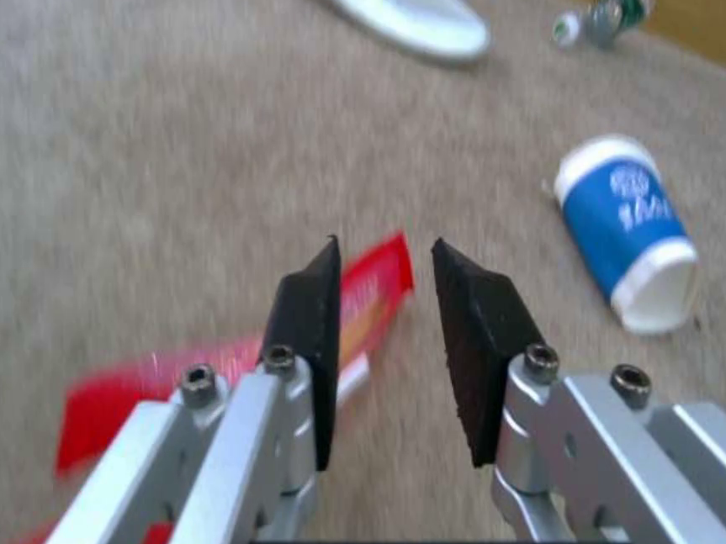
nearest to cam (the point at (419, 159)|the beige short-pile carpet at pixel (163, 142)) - The beige short-pile carpet at pixel (163, 142).
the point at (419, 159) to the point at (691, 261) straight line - 21.7 centimetres.
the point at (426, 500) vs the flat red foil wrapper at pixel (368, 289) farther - The flat red foil wrapper at pixel (368, 289).
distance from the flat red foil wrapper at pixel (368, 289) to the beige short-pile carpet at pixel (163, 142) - 19.8 centimetres.
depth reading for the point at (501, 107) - 47.0 centimetres.
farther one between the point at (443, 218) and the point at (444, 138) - The point at (444, 138).
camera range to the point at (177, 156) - 32.1 centimetres.
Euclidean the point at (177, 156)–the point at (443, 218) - 22.3 centimetres.
